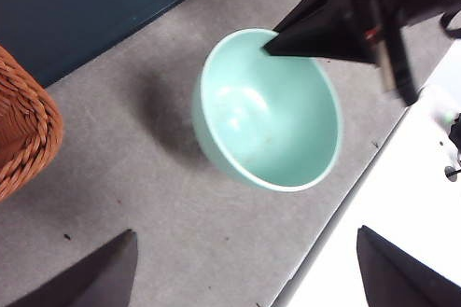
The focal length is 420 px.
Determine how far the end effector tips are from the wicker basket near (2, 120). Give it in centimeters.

22.7 cm.

